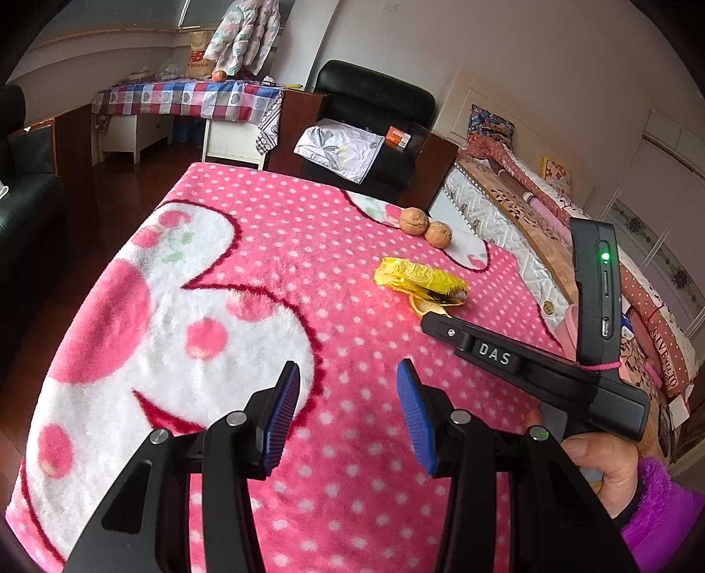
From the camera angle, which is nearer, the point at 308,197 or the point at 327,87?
the point at 308,197

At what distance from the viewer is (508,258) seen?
407 millimetres

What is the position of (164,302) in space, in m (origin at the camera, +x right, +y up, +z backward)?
(-0.132, -0.002, -0.160)

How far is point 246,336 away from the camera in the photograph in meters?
0.169

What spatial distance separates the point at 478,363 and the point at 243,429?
0.394ft

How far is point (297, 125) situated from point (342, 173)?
341 millimetres

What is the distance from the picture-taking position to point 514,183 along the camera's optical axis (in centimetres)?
113.8

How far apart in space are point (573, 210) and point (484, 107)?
46.82 inches

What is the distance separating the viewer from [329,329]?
0.652 ft

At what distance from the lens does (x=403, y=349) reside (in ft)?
0.686

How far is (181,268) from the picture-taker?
185 mm

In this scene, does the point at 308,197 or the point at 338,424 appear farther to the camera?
the point at 308,197

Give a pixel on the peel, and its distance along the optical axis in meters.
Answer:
(419,304), 0.237 meters

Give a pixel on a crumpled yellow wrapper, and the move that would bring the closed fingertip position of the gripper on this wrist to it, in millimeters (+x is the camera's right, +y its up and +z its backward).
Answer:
[419, 280], offset (58, 51, -92)

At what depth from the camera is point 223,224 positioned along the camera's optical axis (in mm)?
236

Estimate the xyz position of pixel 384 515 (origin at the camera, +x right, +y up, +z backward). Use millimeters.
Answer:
(19, -121, -115)

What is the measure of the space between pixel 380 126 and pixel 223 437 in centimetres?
179.3

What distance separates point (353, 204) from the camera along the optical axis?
13.14 inches

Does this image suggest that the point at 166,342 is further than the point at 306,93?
No
